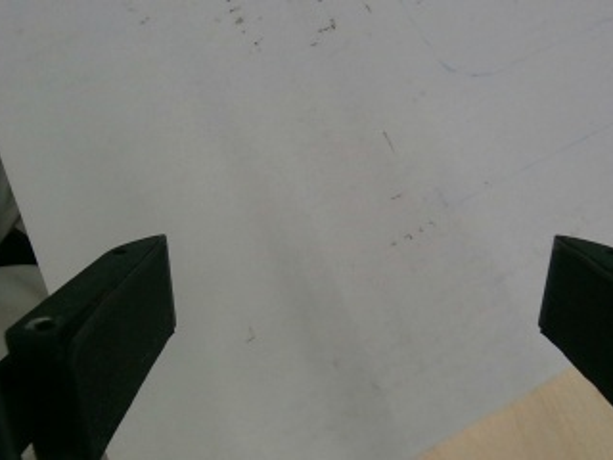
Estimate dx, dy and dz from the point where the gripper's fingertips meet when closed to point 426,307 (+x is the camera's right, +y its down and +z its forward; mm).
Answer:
(63, 42, 144)

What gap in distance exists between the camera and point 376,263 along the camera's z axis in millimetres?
262

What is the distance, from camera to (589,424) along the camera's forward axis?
242 mm

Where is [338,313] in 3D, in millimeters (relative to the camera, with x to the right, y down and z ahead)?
(20, 51, 255)

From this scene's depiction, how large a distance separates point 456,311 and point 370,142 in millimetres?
123

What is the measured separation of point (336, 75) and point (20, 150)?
8.57 inches

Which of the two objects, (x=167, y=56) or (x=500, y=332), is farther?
(x=167, y=56)

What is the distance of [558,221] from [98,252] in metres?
0.297

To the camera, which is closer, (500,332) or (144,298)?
(144,298)

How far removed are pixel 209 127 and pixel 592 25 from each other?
0.293m

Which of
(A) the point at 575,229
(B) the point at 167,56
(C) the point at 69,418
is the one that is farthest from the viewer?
(B) the point at 167,56

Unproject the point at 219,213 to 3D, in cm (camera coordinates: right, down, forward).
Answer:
(-5.6, -1.1, 26.9)

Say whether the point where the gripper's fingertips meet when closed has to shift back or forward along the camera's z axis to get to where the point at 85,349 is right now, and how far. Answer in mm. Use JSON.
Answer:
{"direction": "back", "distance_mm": 49}

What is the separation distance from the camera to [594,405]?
0.244 m

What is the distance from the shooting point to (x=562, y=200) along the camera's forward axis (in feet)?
0.894

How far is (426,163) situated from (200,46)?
0.179 m

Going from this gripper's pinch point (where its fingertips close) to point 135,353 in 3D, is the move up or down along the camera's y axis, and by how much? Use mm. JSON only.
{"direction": "down", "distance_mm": 17}

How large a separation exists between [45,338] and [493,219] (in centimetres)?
26.5

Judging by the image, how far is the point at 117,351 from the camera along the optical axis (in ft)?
0.239

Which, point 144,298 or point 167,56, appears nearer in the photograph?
point 144,298

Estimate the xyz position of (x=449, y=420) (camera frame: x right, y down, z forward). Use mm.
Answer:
(84, 112, 241)

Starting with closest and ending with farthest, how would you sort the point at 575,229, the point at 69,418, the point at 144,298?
the point at 69,418, the point at 144,298, the point at 575,229

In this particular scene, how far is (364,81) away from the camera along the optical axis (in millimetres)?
291

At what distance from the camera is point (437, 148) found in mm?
280

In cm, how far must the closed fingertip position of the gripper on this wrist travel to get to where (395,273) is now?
15.7

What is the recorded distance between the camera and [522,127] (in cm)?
28.4

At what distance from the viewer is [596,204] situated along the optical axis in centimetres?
27.2
